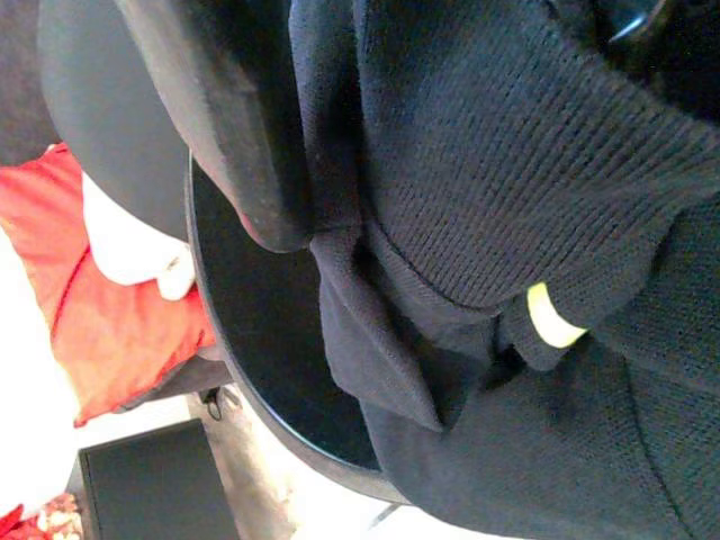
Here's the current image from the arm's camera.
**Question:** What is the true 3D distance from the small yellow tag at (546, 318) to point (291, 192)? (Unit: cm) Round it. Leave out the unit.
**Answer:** 5

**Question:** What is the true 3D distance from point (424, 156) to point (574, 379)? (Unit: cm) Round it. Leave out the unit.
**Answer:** 6

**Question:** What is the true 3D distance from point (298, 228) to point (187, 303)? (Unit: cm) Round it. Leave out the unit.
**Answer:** 72

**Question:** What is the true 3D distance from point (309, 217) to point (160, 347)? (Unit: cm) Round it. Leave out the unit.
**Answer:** 73

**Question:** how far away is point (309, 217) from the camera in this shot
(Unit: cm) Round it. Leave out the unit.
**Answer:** 9

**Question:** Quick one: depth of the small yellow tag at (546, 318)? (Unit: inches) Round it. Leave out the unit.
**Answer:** 3

